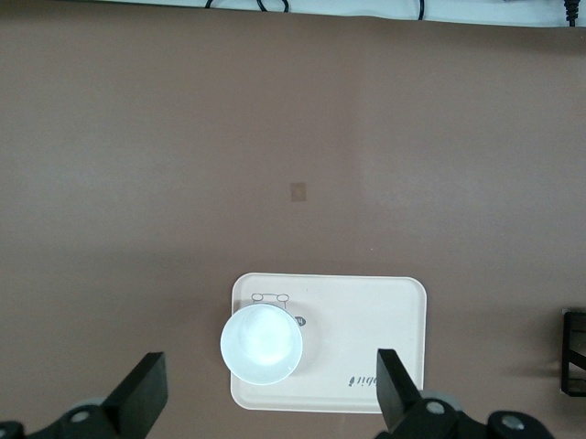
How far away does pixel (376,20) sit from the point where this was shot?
55.4 centimetres
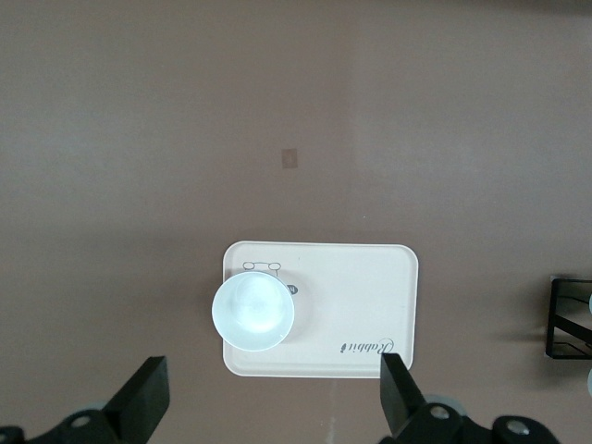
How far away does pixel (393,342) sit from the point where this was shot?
58.1 centimetres
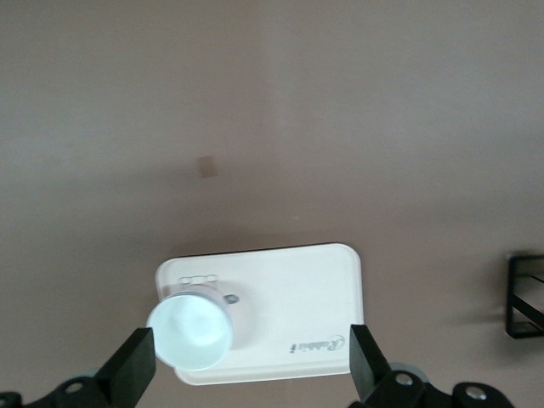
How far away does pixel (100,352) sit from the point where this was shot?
54.1 centimetres
